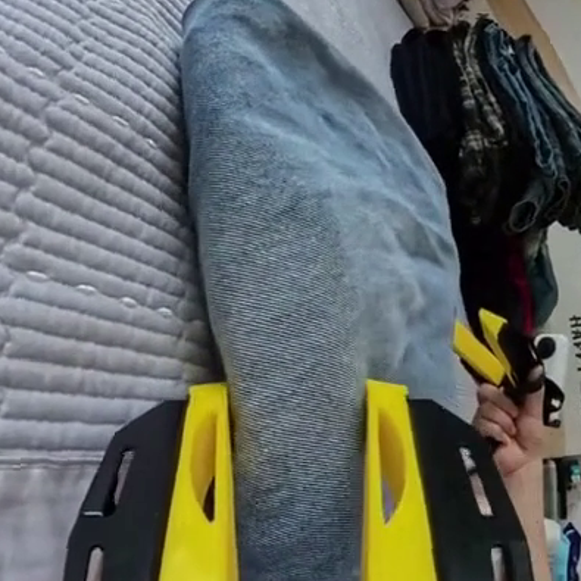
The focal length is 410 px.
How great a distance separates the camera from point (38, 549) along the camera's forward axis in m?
0.086

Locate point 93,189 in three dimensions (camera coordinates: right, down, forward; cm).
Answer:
(-6.7, -3.7, 13.5)

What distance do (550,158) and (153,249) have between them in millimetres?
747

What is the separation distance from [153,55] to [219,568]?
198 millimetres

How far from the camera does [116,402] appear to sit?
12.4cm

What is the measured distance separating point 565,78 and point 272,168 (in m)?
1.670

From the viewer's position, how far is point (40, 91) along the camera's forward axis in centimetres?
11.9

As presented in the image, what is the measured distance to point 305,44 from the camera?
0.655 feet

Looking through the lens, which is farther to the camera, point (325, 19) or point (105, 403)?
point (325, 19)

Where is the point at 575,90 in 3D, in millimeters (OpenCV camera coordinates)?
(1000, -777, 1220)

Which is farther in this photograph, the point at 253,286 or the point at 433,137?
the point at 433,137

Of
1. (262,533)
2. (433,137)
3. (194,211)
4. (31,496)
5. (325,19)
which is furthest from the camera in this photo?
(433,137)

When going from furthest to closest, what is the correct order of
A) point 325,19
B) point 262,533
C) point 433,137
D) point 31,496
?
point 433,137 > point 325,19 > point 262,533 > point 31,496

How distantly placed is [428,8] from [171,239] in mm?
1793

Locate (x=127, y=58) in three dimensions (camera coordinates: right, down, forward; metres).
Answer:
(-0.068, -0.101, 0.158)

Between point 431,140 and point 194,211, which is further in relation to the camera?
point 431,140

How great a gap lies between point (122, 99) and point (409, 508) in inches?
6.66

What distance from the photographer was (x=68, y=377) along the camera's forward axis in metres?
0.112

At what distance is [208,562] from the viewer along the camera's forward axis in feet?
0.206

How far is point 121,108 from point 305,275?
0.322ft

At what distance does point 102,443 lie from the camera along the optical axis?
4.52 inches

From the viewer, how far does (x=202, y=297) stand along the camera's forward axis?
0.559 ft

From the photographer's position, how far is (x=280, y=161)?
15.4 centimetres
